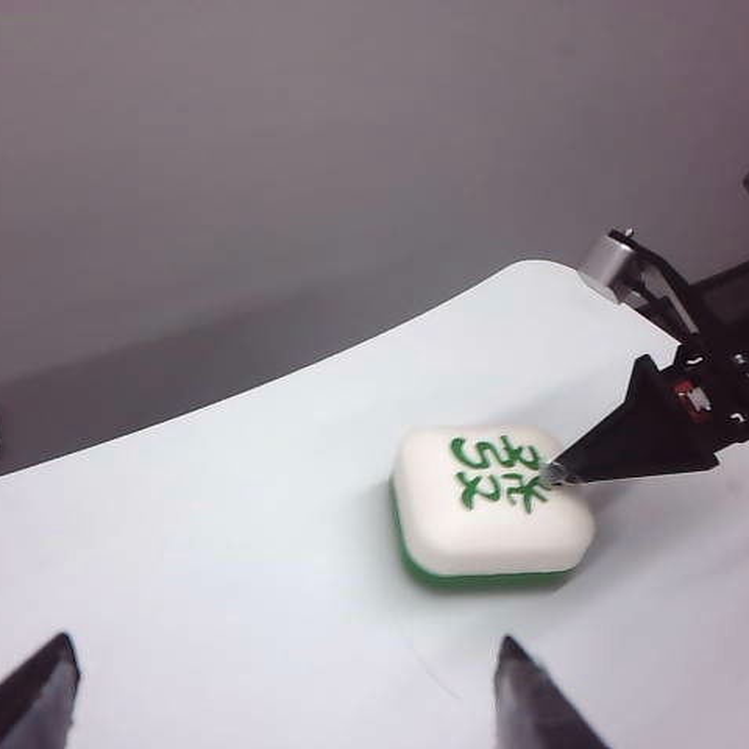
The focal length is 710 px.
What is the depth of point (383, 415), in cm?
49.5
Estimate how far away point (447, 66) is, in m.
0.873
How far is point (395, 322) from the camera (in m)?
1.166
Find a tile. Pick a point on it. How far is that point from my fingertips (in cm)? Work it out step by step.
Where the fingertips would meet: pixel (282, 660), depth ≈ 9.5 cm
Tile: pixel (487, 507), depth ≈ 37.2 cm
Ahead = object depth − fingertip depth = 37.2 − 9.5 = 27.7 cm
Right of the fingertips ≈ 8.1 cm
Down from the fingertips ≈ 3.1 cm
Total distance = √(ahead² + right² + down²) = √(27.7² + 8.1² + 3.1²) = 29.0 cm
